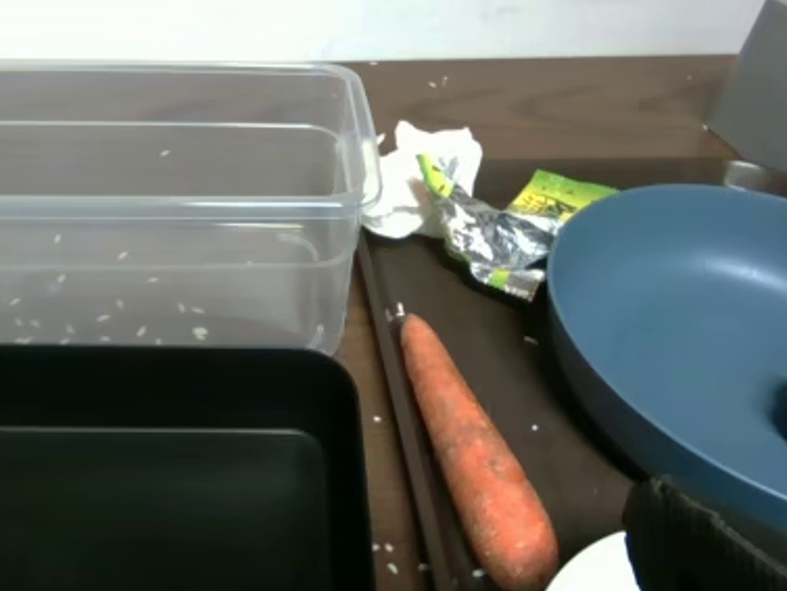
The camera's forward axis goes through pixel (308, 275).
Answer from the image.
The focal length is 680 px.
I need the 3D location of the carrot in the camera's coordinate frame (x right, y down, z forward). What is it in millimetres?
[66, 81, 232]

